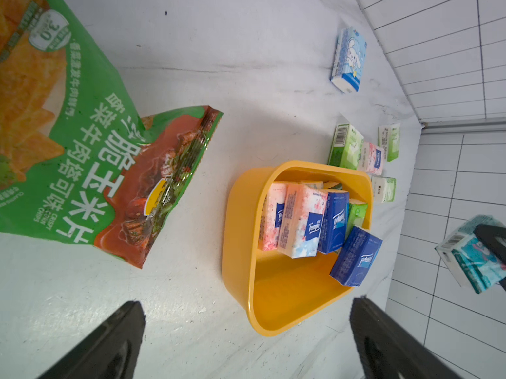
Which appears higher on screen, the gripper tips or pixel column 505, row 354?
the gripper tips

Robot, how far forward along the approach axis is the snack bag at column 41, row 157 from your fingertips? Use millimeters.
43mm

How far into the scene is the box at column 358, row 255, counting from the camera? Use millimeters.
286mm

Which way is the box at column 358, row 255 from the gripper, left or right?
right

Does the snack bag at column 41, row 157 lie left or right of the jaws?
left

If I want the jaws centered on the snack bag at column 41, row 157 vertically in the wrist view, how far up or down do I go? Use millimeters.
49mm up

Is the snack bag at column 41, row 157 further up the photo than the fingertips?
yes

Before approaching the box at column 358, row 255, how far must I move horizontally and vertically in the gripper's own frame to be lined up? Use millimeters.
151mm right and 119mm down

